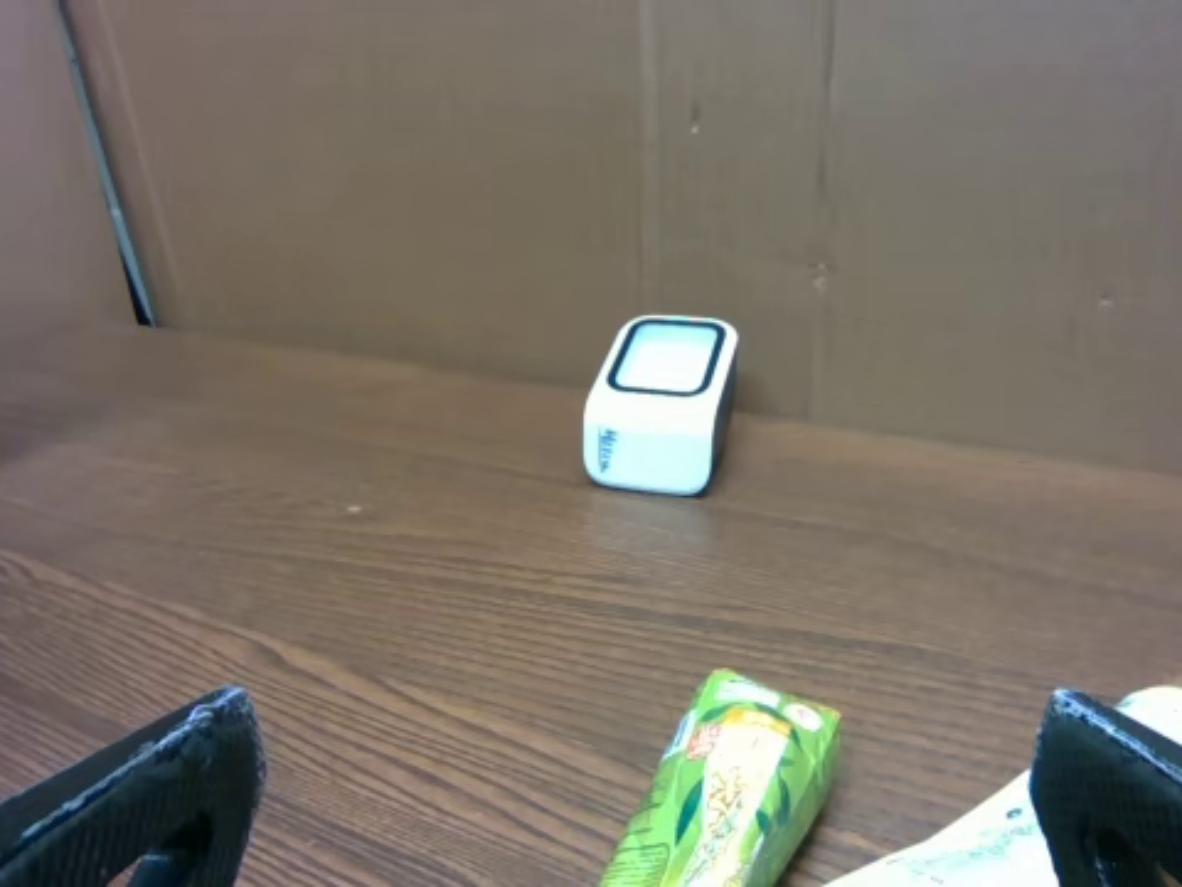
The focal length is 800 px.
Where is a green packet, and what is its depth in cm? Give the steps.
Pixel: (730, 787)
Edges: (659, 768), (804, 842)
Apparent size = sqrt((804 - 659)^2 + (842 - 768)^2) = 163 px
Real size: about 5.5 cm
Depth = focal length * real size / apparent size = 800 * 5.5 / 163 = 27.0 cm
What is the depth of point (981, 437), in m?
0.594
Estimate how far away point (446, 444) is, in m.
0.627
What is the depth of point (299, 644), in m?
0.407
